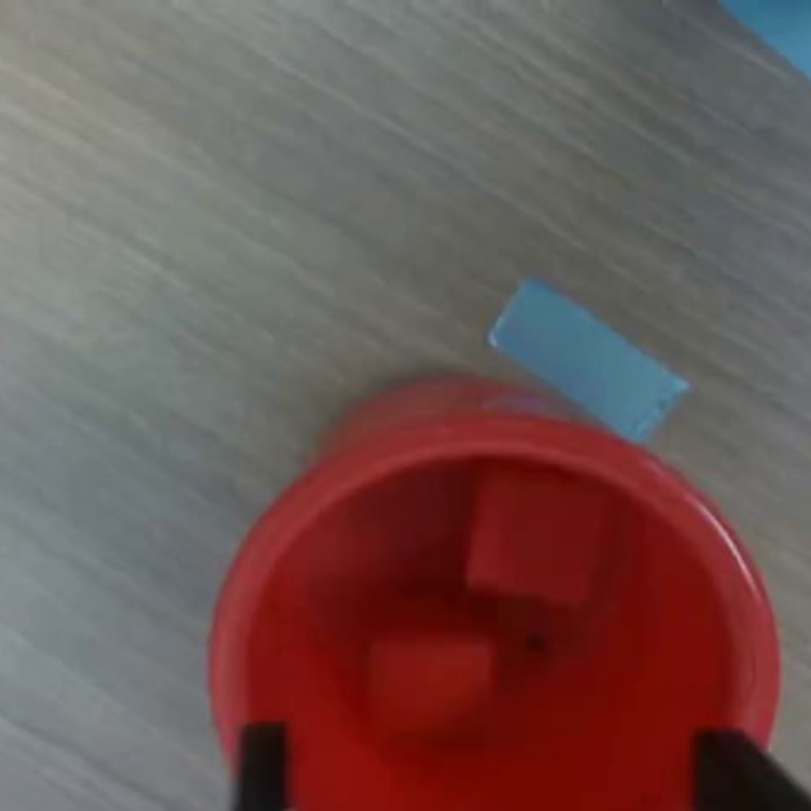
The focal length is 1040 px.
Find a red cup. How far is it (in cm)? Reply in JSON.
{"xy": [494, 624], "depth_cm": 24.5}
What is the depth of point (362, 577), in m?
0.249
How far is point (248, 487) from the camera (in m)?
0.251
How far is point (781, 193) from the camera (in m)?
0.225
